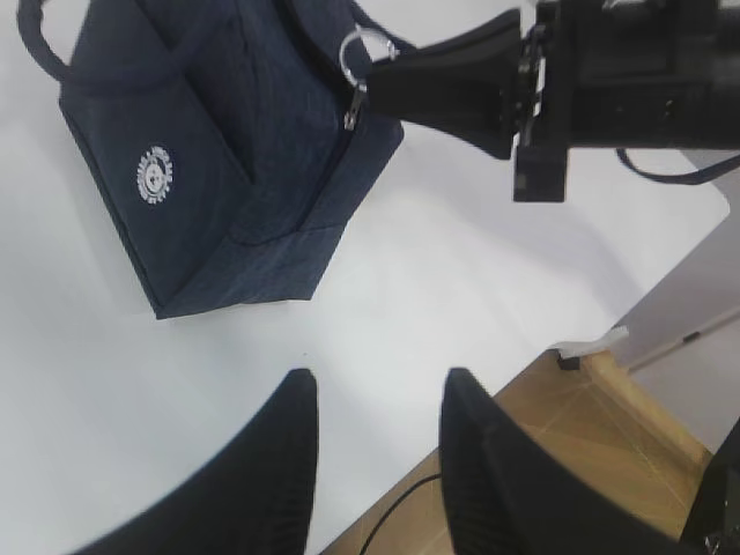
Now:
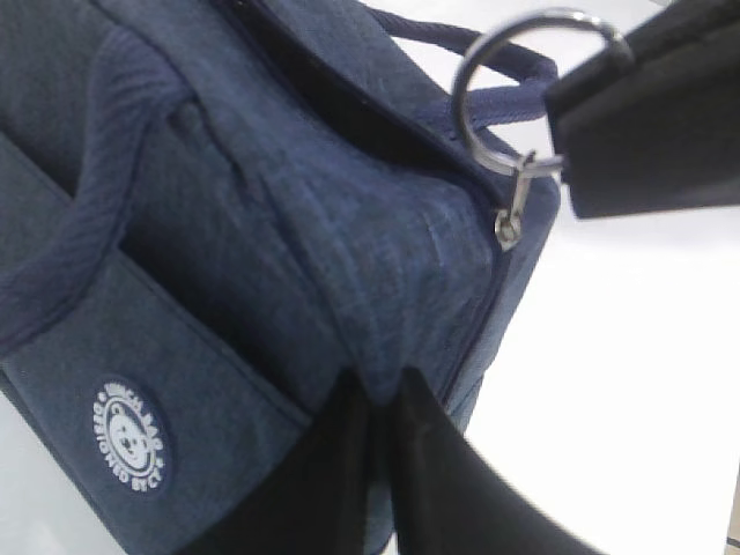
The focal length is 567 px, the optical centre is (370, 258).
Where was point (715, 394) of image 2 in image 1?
[507, 351]
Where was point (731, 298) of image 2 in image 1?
[554, 307]
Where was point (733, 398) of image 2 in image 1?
[518, 358]
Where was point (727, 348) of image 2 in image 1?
[533, 332]
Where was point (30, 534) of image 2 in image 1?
[71, 244]
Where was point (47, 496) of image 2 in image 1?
[87, 231]
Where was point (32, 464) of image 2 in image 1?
[84, 212]
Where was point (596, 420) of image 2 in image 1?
[421, 330]
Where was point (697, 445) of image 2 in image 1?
[478, 370]
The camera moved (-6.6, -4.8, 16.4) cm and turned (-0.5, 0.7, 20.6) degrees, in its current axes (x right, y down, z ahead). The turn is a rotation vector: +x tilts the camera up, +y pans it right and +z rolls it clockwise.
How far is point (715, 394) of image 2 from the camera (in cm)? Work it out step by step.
In image 1: (507, 351)
Lens distortion: small
With the camera's turn undone = (507, 351) rotated by (0.5, -0.7, -20.6) degrees = (523, 293)
Parallax in x = 523 - 715 = -192 px
Pixels from centre = 523 - 370 = 153 px
Depth = (focal length * move right - pixels from centre * move ahead) / parallax = (567 * (-6.6) - 153 * 16.4) / (-192) = (-3742.2 - 2509.2) / (-192) = -6251.4 / (-192) = 32.6 cm
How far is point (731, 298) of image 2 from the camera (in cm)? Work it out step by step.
In image 1: (554, 307)
Lens distortion: small
With the camera's turn undone = (554, 307) rotated by (0.5, -0.7, -20.6) degrees = (551, 236)
Parallax in x = 551 - 731 = -180 px
Pixels from centre = 551 - 370 = 181 px
Depth = (focal length * move right - pixels from centre * move ahead) / parallax = (567 * (-6.6) - 181 * 16.4) / (-180) = (-3742.2 - 2968.4) / (-180) = -6710.6 / (-180) = 37.3 cm
